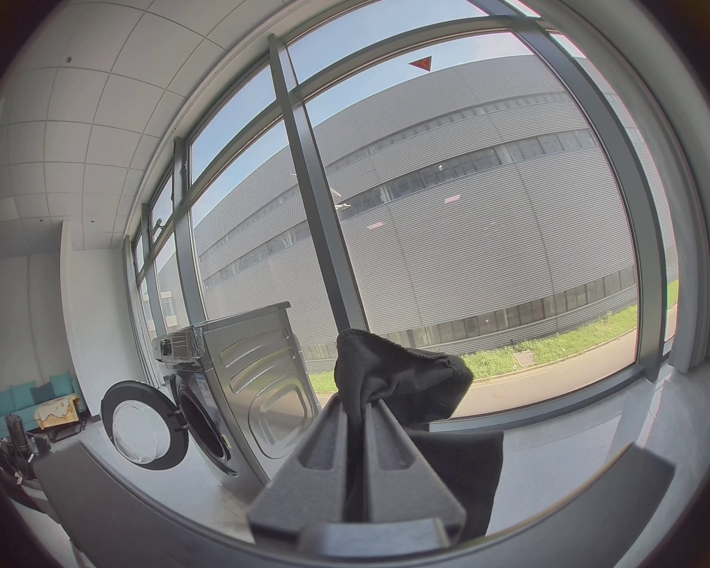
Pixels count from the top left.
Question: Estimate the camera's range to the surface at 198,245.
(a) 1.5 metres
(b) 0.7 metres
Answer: a

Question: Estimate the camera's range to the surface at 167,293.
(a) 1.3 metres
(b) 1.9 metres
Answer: b

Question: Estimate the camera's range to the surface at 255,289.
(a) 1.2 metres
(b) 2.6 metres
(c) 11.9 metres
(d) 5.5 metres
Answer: a

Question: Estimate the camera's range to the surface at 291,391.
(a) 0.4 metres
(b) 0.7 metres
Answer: b

